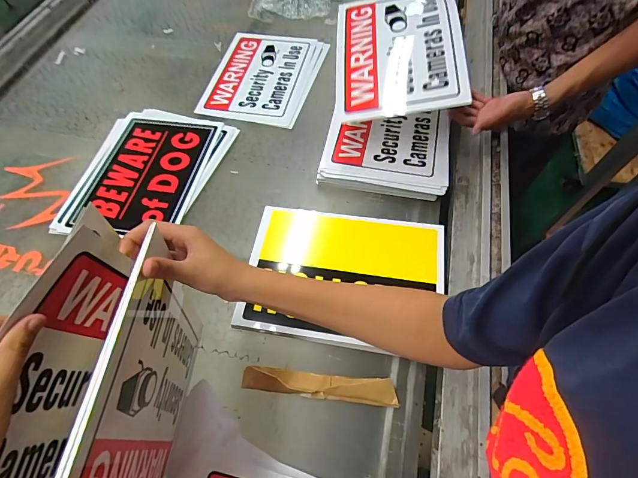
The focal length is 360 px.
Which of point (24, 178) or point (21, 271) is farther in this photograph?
point (24, 178)

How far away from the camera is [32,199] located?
809 millimetres

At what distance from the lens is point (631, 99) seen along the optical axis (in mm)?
1443

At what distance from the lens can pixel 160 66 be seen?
3.456 feet

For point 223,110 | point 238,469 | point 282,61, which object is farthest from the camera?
point 282,61

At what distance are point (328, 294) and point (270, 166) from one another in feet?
1.580

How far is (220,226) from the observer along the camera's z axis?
73.1cm

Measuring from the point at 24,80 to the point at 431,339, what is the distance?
4.350 feet

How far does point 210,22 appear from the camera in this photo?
113.7cm

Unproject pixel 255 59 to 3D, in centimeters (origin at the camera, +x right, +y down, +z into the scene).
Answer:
(-18.3, -51.5, 102.2)

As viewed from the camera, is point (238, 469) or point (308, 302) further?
point (238, 469)

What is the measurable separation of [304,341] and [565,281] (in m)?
0.432

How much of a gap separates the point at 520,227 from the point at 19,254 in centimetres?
181.2

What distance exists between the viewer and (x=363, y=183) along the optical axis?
74.5 cm

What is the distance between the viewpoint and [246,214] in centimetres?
75.2

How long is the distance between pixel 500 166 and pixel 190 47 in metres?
0.941

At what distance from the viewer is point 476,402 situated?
54.6 cm

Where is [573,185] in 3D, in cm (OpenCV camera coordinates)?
(117.8, -24.6, 165.1)

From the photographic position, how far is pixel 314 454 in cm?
52.3

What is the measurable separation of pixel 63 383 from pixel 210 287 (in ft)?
0.525

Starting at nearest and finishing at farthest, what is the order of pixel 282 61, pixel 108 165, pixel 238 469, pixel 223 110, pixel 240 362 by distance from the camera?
1. pixel 238 469
2. pixel 240 362
3. pixel 108 165
4. pixel 223 110
5. pixel 282 61

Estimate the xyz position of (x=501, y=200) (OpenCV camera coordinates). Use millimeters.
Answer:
(375, -78, 732)

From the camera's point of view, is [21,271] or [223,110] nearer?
[21,271]
